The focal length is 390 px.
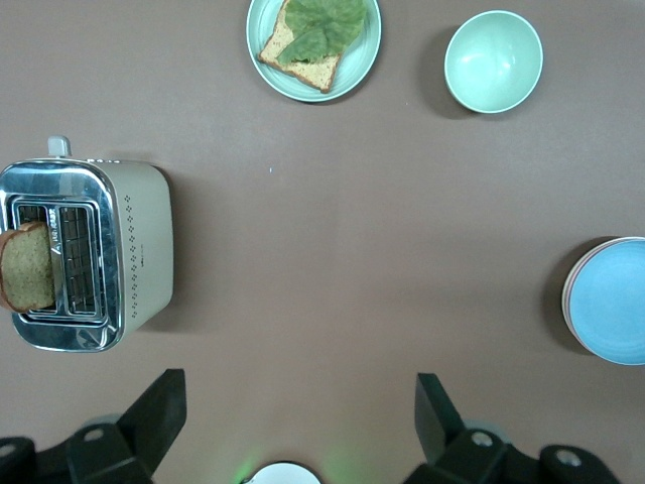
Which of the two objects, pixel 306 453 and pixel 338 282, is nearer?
pixel 338 282

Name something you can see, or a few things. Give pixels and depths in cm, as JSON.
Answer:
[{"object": "blue plate", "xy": [617, 304], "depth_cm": 62.5}]

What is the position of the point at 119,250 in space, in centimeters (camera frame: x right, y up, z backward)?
(-25.8, -0.5, -48.5)

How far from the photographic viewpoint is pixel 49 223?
1.564 feet

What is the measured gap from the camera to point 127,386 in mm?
708

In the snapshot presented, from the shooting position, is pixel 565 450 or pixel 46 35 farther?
pixel 46 35

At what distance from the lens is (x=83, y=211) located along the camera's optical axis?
481 millimetres

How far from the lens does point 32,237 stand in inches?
18.64

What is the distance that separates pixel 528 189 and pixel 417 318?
0.898 ft

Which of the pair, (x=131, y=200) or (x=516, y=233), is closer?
(x=131, y=200)

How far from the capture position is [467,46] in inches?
22.25

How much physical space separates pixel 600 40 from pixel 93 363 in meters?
0.984

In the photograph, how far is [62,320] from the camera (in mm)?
504

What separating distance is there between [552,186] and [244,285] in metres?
0.526

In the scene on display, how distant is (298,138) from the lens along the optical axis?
0.618 m

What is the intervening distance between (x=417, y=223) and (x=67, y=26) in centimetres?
63.0

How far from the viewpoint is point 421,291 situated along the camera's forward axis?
65.4cm

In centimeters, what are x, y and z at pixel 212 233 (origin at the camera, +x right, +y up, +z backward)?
(-18.9, 2.2, -65.0)
